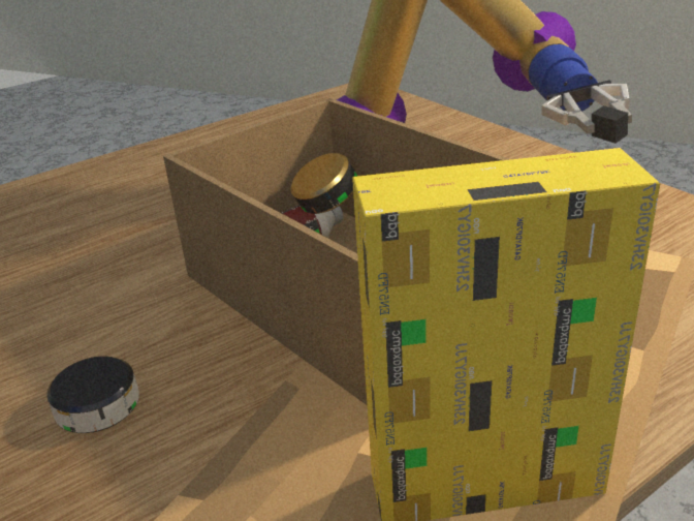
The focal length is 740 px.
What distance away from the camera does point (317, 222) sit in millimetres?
971

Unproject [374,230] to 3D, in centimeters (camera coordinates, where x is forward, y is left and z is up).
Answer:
(46.6, -1.7, 1.9)

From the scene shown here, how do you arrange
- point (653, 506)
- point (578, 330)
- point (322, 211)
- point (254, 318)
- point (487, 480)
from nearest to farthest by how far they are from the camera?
point (578, 330)
point (487, 480)
point (254, 318)
point (322, 211)
point (653, 506)

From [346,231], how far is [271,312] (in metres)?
0.253

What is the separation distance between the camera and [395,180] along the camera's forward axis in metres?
0.501

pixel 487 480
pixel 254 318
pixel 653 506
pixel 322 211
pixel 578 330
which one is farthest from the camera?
pixel 653 506

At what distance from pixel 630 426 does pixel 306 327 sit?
1.089 feet

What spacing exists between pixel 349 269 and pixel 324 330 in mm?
104

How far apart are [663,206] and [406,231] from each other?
720 mm

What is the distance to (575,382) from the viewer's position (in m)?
0.556

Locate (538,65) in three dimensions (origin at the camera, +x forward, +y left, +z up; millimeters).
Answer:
(1012, -264, 268)

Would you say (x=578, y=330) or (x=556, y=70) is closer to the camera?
(x=578, y=330)

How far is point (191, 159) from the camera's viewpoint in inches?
35.47

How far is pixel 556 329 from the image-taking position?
0.527m

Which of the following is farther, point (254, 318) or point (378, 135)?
point (378, 135)

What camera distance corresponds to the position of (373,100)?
3.380ft

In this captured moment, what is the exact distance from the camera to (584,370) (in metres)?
0.551

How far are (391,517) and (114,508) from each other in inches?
9.66

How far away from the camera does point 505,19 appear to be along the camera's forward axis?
1.000 m

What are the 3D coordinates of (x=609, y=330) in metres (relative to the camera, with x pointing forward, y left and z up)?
(0.533, -0.191, -0.051)

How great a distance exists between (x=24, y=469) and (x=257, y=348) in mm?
262

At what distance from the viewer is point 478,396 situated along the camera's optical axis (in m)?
0.551
